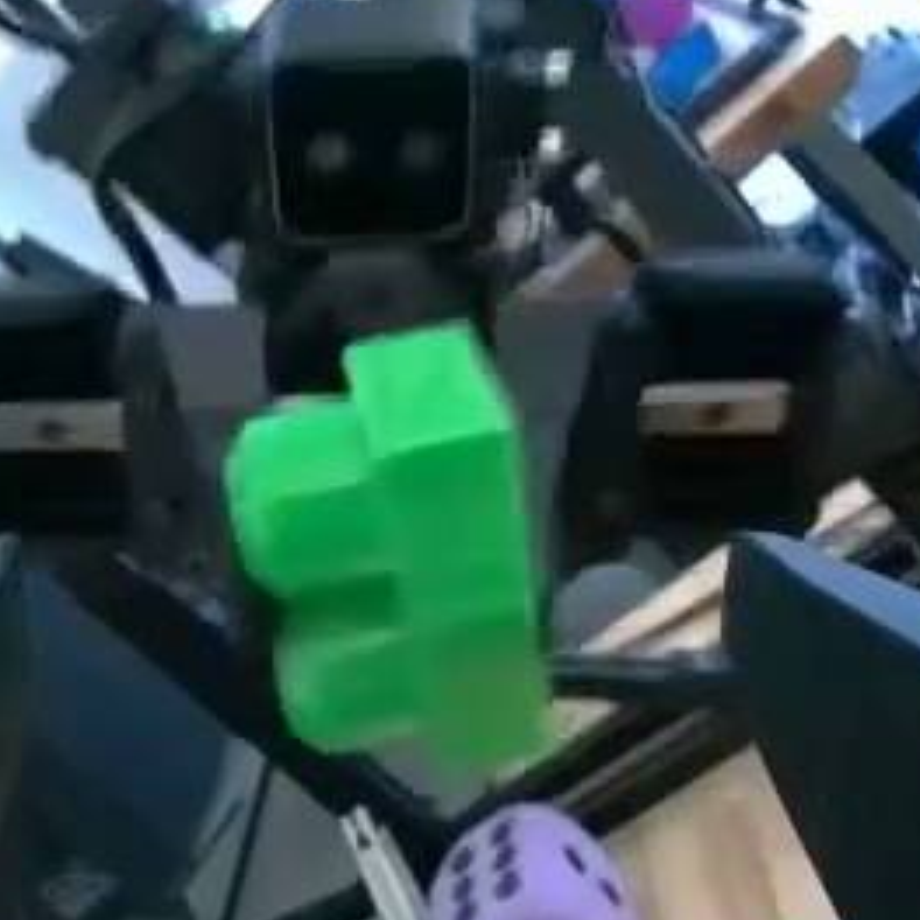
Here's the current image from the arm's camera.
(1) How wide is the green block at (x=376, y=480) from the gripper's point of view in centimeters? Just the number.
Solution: 3.8
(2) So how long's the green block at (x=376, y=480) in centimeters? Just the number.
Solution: 5.6
